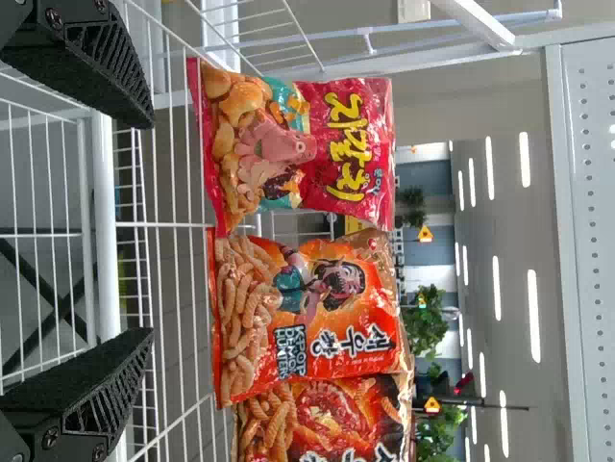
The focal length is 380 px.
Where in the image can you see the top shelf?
(172, 226)

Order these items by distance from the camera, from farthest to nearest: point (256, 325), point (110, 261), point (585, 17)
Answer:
1. point (585, 17)
2. point (256, 325)
3. point (110, 261)

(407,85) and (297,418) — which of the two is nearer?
(297,418)

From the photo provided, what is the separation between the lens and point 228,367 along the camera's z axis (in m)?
0.349

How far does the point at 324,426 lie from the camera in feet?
1.280

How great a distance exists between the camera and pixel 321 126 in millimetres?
385

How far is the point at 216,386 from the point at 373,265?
0.203 meters

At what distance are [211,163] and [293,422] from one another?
27.6cm

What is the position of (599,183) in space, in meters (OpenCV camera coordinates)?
(0.304, -0.046, 0.388)

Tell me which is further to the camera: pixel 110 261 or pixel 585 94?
pixel 585 94

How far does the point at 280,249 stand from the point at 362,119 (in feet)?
0.536

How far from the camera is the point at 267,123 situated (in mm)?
362

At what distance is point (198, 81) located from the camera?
0.367 m

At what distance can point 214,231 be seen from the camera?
0.383 m

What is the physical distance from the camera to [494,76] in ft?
4.399

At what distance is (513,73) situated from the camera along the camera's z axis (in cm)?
132.3

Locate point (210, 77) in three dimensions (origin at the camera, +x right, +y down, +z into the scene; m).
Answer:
(-0.093, -0.146, 0.366)

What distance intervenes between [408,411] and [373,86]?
1.242 feet
